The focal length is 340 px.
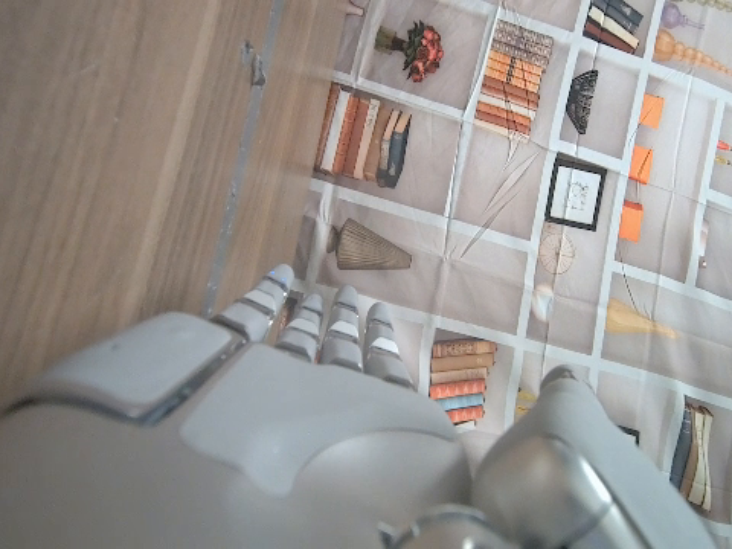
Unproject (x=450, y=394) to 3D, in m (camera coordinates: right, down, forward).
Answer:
(0.137, 0.178, 0.528)

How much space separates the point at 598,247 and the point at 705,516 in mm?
467

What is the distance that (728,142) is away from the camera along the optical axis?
583 millimetres

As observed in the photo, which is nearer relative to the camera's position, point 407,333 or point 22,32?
point 22,32

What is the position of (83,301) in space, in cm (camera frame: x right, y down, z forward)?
(-10.6, 1.0, 13.6)

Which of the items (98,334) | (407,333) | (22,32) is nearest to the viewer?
(22,32)

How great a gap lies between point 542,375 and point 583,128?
0.403 meters

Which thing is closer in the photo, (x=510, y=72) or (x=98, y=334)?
(x=98, y=334)

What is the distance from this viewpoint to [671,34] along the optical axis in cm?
59.4

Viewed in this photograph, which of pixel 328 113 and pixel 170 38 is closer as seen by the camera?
pixel 170 38

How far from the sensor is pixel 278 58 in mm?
298

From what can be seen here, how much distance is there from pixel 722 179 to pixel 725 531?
577 mm

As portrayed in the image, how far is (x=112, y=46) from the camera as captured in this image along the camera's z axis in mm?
129

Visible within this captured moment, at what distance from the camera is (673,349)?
55.1 cm

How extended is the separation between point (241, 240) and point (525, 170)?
0.484 m

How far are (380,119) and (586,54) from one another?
38.8 centimetres

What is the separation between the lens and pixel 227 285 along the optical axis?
0.278 m

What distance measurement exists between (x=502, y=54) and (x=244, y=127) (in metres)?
0.522

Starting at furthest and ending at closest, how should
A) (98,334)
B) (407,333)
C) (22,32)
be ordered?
1. (407,333)
2. (98,334)
3. (22,32)

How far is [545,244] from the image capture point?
1.821ft

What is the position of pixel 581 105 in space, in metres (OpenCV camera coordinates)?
(0.380, -0.273, 0.577)

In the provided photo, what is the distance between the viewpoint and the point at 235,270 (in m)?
0.287

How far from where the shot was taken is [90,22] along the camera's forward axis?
0.119 meters
